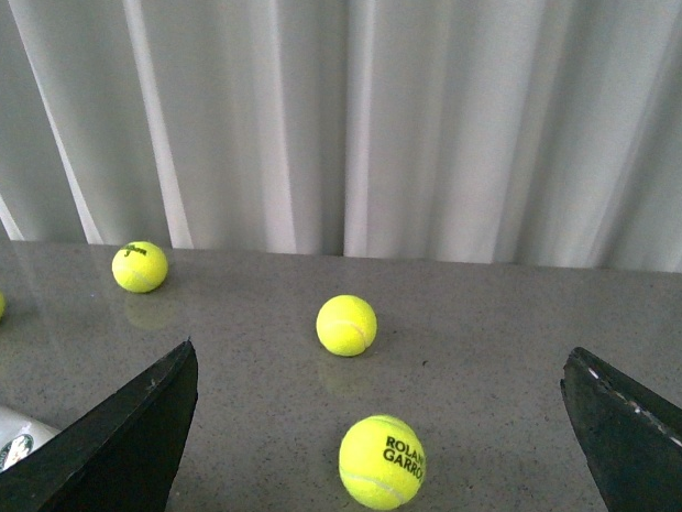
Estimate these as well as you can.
What's the camera's distance to point (292, 280)? Report lengths in m. Round it.

0.63

How far away does the plain yellow ball at (345, 324) sit from the point where this was shot? Report lengths in m. Round it.

0.46

From this vantage point, how far off is point (40, 261)? Report lengths in m. Round it.

0.67

is point (395, 18) closer than 0.7 meters to the camera
True or false?

true

How far off is point (600, 210) from whoever took this picture? Report lengths in m. Round it.

0.62

Distance, point (355, 120) to the plain yellow ball at (345, 324)? Report lengths in m. Round it.

0.28

